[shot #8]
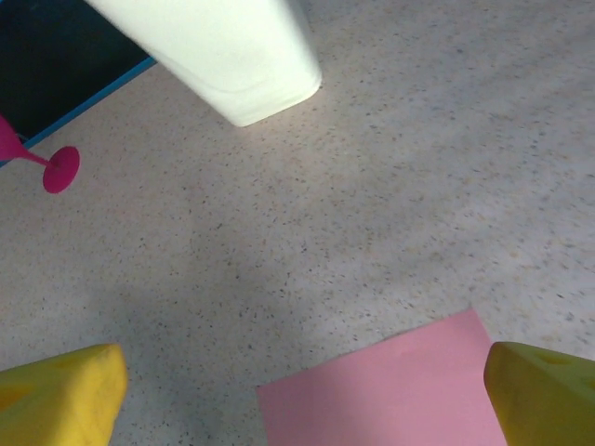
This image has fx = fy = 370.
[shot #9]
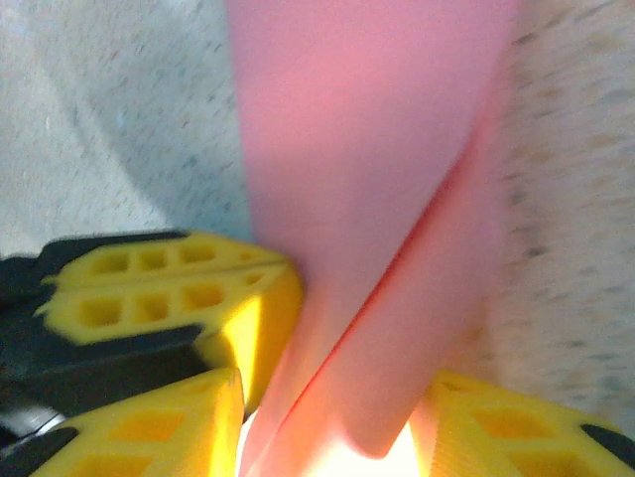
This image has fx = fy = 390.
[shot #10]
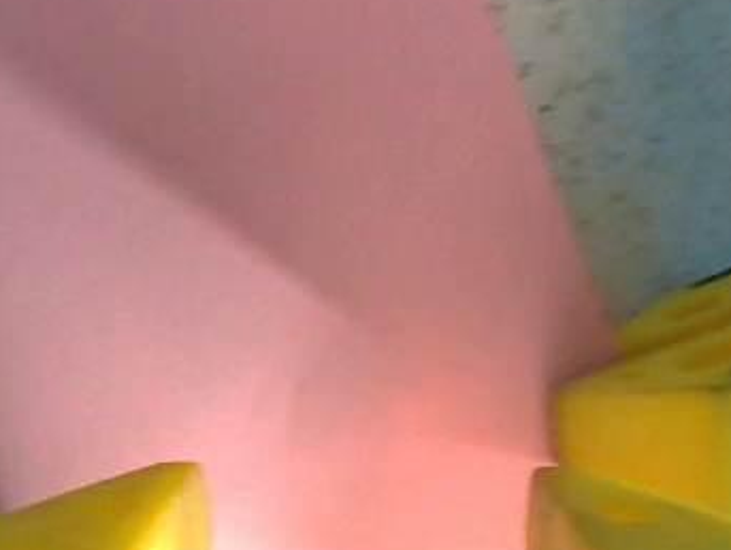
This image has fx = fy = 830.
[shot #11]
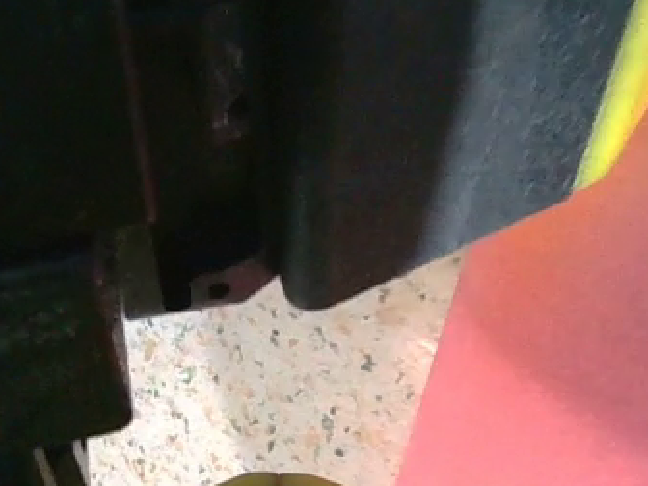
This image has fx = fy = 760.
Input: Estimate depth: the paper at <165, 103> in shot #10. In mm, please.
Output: 112
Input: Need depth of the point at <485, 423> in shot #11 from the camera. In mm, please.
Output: 135
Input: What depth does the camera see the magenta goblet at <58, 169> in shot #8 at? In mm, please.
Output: 526
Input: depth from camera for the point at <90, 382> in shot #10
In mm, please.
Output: 110
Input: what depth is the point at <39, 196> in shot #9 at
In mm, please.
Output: 307
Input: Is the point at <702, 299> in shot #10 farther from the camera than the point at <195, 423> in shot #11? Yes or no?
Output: No.
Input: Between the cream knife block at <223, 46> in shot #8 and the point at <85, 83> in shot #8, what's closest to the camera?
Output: cream knife block at <223, 46> in shot #8
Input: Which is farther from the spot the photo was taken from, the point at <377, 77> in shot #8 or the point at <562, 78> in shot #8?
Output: point at <377, 77> in shot #8
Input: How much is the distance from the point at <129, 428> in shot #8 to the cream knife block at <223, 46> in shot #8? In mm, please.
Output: 374
